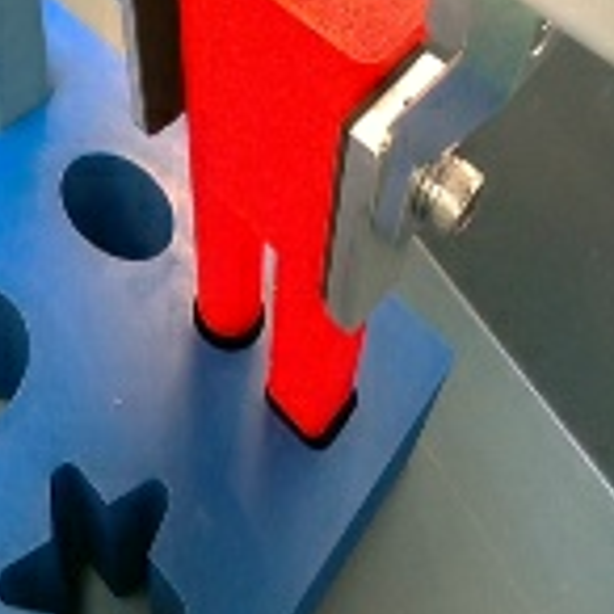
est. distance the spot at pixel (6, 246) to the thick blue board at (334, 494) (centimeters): 11.9
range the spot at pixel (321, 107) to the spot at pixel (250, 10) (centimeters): 1.9
